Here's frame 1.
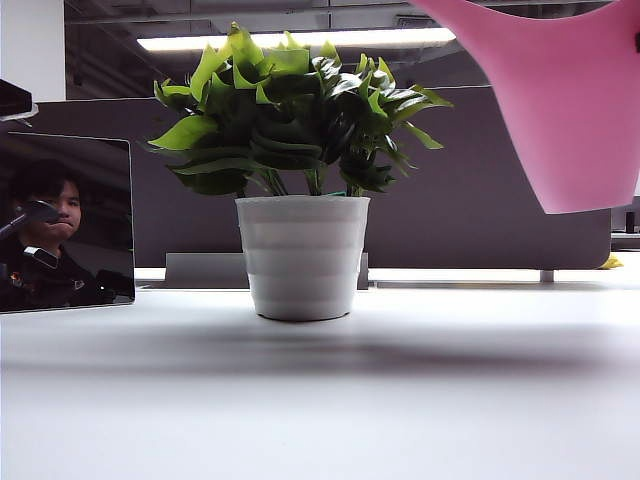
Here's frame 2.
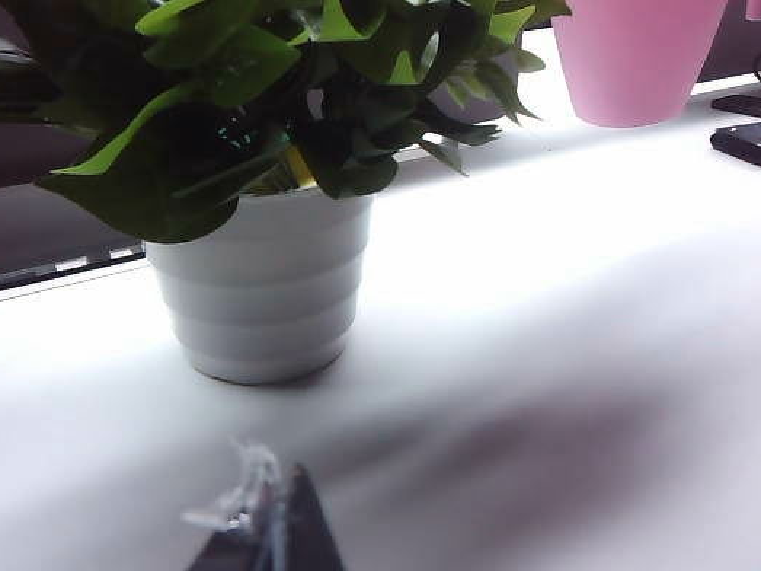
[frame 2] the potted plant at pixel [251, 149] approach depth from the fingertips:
19.9 cm
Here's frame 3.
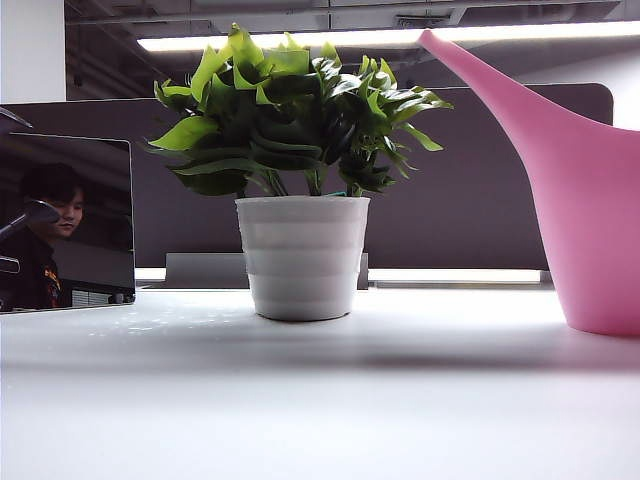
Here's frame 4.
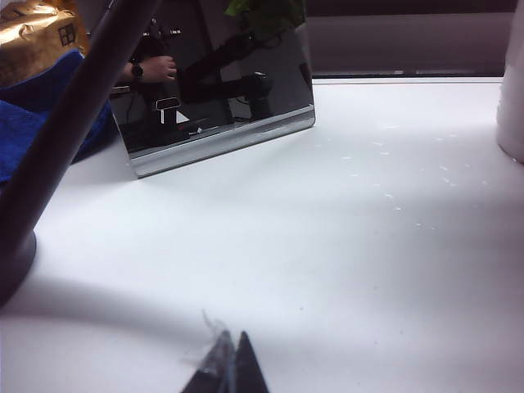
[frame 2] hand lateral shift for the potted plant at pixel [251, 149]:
left 3.3 cm
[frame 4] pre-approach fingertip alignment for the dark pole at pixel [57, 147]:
left 11.2 cm; up 0.1 cm
